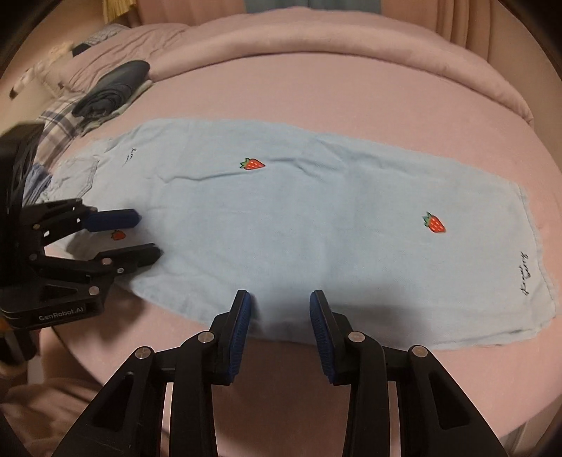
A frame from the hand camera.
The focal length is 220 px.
So how far away from us is the point at (150, 237) in this picture, in cm? Answer in JSON.
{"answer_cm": 15.9}

So how far away from us is the point at (444, 284) in this picture, in cm? Answer in JSON.
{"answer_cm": 11.2}

So how far away from us is the point at (436, 85) in this picture, in cm? Answer in JSON.
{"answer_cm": 27.7}

So how far away from us is the point at (156, 363) in this picture, in cm? Answer in JSON.
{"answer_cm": 6.3}

So how far away from us is the point at (142, 379) in this picture, in cm? Answer in JSON.
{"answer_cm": 5.0}

So how far away from us is the point at (268, 100) in this picture, in cm? Answer in JSON.
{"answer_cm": 25.8}

What's the 3D distance the point at (142, 379) to the point at (389, 288), in cm? Answer in JSON.
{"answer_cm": 13.2}

Estimate depth: the point at (389, 288). [cm] Answer in JSON.
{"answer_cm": 11.8}

